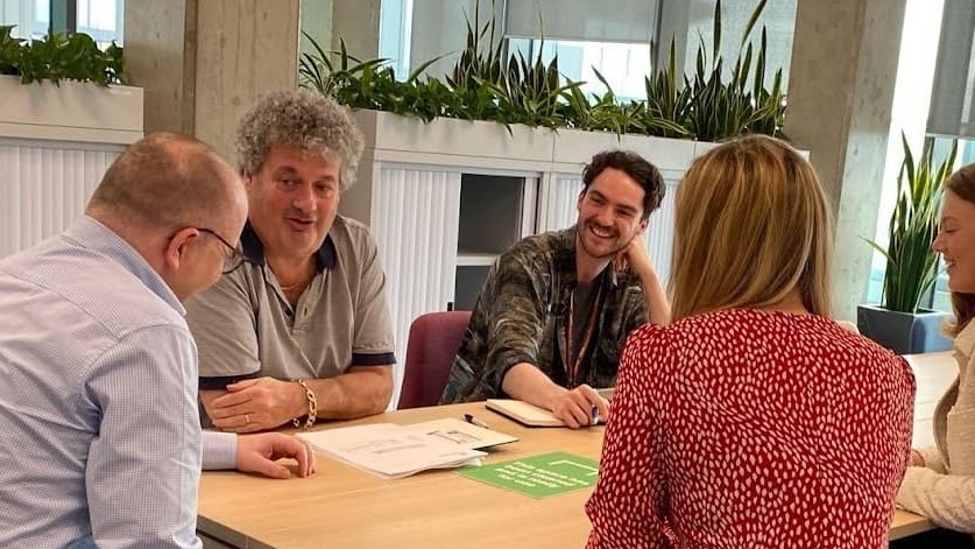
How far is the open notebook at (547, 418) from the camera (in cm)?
277.9
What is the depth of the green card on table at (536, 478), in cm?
232.8
